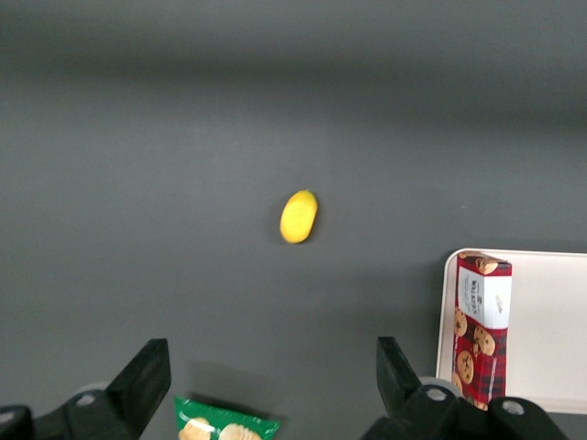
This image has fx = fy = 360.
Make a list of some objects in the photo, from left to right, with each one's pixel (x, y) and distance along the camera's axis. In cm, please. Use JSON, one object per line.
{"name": "yellow mango", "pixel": [299, 213], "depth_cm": 51.6}
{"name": "red cookie box", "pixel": [483, 280], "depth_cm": 47.0}
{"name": "white tray", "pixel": [547, 342], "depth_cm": 57.1}

